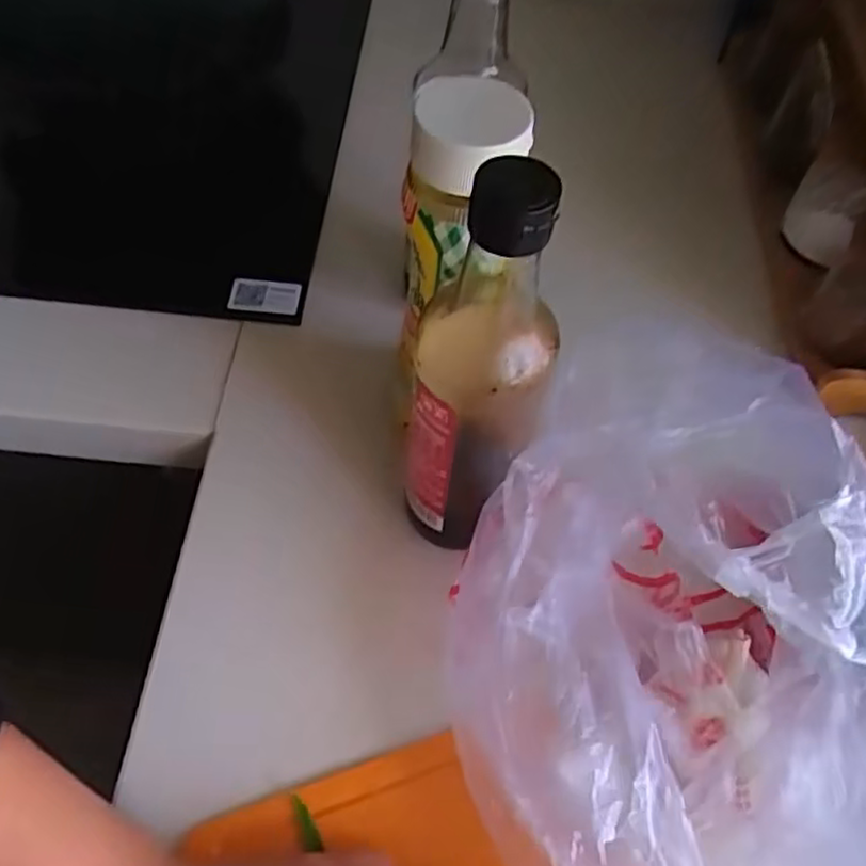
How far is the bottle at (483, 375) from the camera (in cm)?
36.2
